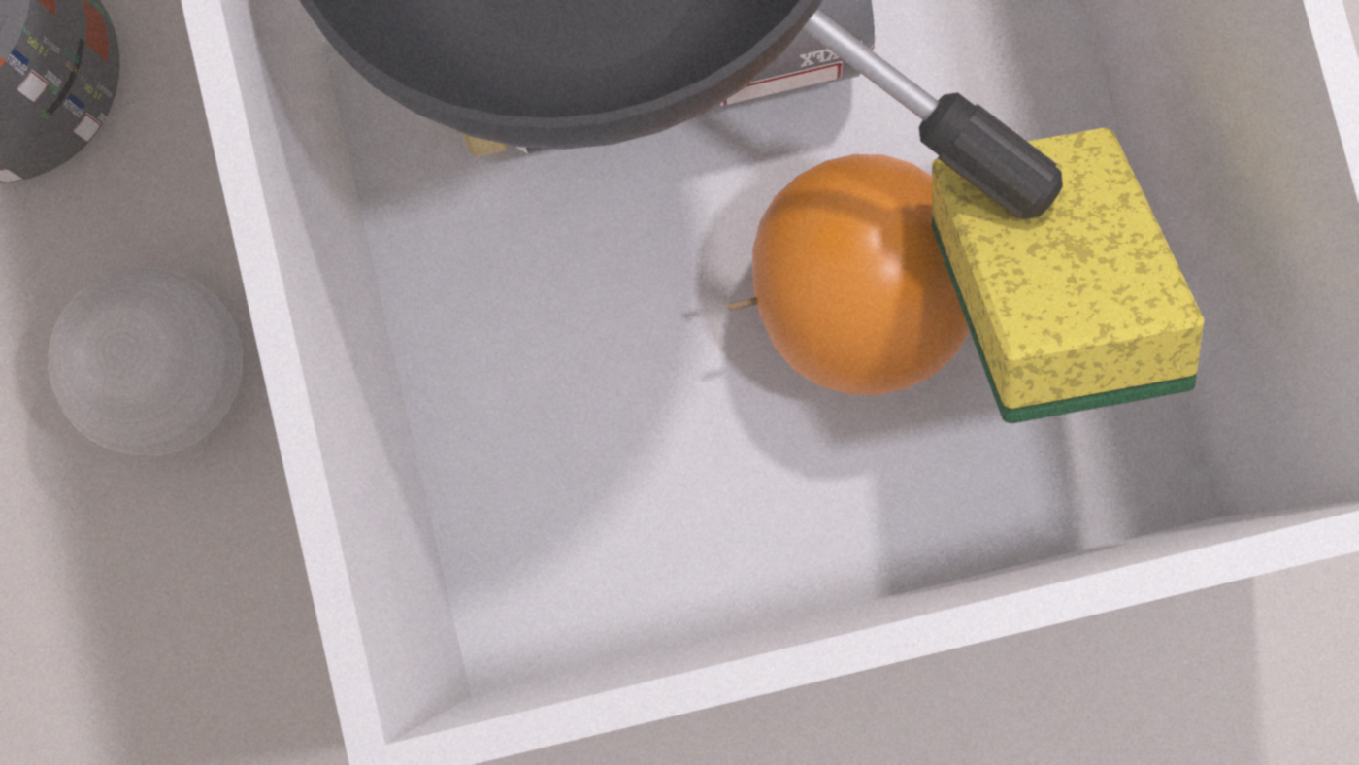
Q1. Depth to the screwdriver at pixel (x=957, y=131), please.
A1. 62.0 centimetres.

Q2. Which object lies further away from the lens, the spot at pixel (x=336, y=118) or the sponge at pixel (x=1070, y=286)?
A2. The spot at pixel (x=336, y=118).

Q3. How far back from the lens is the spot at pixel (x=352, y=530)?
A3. 55.9 centimetres.

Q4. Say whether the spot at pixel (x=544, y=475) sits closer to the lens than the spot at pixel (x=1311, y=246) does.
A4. No.

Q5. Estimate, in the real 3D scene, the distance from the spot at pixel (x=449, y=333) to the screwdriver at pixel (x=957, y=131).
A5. 22.4 centimetres.

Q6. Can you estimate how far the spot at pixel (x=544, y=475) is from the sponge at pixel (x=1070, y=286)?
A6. 22.4 centimetres.

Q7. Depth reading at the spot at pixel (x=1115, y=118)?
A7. 76.3 centimetres.

